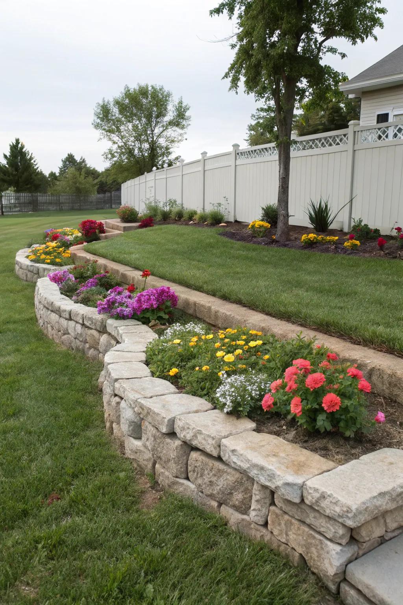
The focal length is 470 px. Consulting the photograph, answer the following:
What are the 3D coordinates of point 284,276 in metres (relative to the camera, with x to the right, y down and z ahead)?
(0.96, -0.30, 5.41)

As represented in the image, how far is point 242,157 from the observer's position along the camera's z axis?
10.6 m

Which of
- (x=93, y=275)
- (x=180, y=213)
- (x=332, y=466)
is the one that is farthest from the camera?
(x=180, y=213)

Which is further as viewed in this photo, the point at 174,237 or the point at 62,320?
the point at 174,237

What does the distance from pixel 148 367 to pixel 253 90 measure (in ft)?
19.9

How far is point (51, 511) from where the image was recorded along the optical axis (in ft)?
7.88

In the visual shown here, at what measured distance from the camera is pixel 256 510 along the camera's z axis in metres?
2.14

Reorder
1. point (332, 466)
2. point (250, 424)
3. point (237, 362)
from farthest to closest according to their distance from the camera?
point (237, 362) > point (250, 424) > point (332, 466)

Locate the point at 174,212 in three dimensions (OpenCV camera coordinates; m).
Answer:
(-0.76, -2.48, 12.96)

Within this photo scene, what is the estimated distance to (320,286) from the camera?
480 centimetres

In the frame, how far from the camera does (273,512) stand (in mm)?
2068

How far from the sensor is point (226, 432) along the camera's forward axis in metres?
2.39

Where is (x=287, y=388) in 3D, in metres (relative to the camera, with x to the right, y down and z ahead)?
(0.44, 0.44, 2.40)

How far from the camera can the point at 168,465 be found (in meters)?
2.61

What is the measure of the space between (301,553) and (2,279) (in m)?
8.34

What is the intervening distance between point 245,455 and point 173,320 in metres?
2.69

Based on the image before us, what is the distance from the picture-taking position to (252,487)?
2.17m

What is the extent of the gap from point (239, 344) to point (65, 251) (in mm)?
6710

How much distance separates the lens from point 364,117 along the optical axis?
13094 mm

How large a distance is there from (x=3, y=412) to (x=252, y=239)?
5633 mm

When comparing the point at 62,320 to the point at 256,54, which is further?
the point at 256,54

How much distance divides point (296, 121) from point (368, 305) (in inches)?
1043
